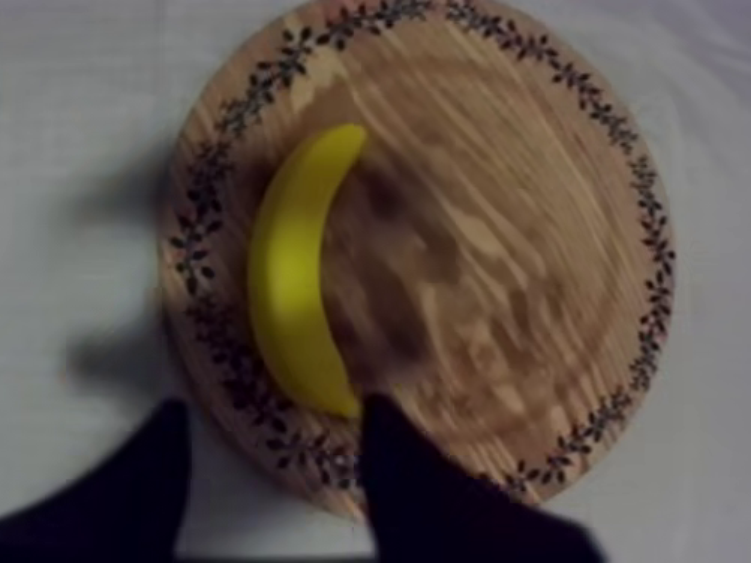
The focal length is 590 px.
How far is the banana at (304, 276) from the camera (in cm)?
27.1
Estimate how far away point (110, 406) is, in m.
0.267
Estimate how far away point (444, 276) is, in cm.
29.3
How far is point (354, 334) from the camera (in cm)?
28.4
